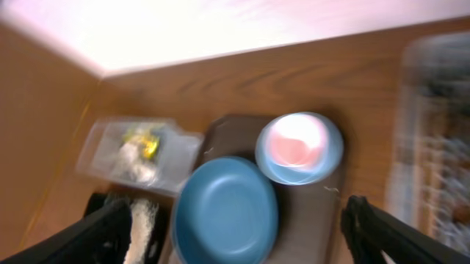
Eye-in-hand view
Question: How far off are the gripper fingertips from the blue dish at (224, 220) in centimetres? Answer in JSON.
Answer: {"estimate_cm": 37.3}

